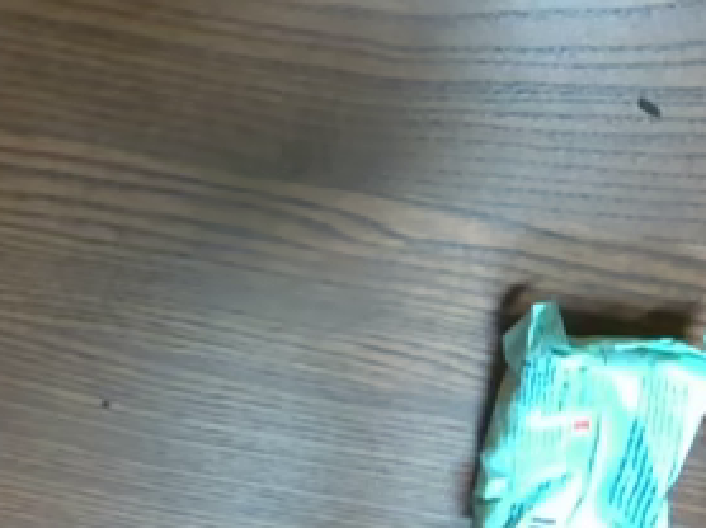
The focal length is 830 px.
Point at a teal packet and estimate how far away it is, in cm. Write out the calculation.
Pixel: (603, 404)
Edges: (485, 443), (675, 476)
Span in pixels = sqrt((675 - 485)^2 + (476 - 443)^2) = 193 px
Real span ≈ 6.4 cm
Distance from the camera = focal length * real span / span in pixels = 830 * 6.4 / 193 = 27.5 cm
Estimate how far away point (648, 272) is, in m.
0.29
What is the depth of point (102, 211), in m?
0.28
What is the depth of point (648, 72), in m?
0.27
